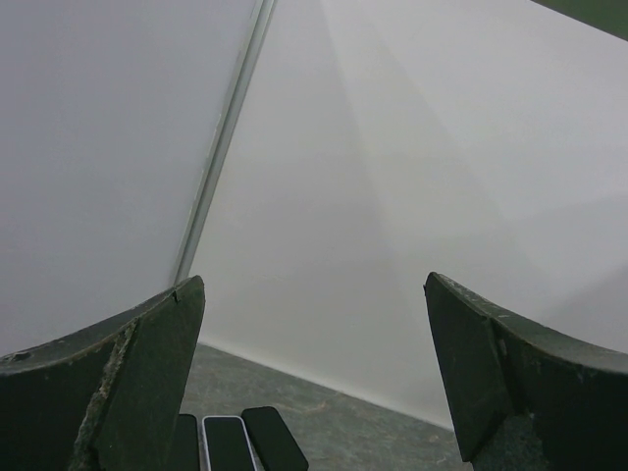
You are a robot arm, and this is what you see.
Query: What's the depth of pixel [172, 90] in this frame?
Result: That's 54.9cm.
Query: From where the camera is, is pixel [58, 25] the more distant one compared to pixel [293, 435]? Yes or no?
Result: No
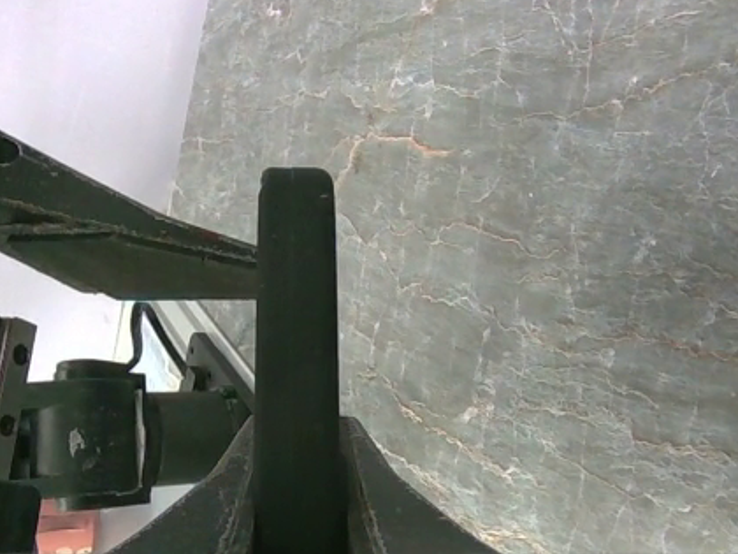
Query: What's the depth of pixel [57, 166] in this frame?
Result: That's 14.9cm.
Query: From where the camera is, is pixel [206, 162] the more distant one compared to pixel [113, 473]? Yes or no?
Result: Yes
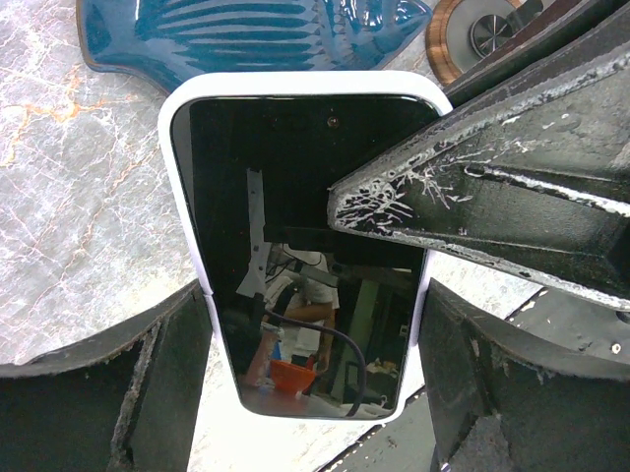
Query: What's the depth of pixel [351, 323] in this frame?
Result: That's 13.5cm.
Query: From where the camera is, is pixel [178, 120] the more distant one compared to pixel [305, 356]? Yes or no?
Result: No
